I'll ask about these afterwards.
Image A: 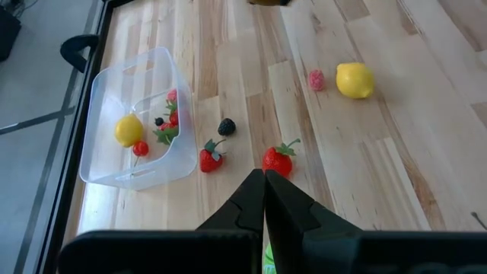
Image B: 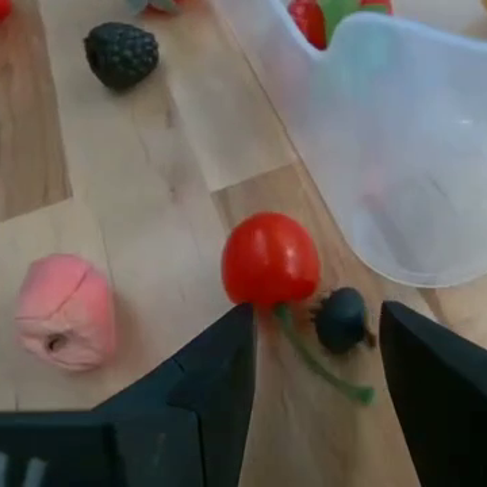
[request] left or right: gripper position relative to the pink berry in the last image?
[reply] right
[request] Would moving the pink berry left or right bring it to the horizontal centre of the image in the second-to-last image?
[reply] left
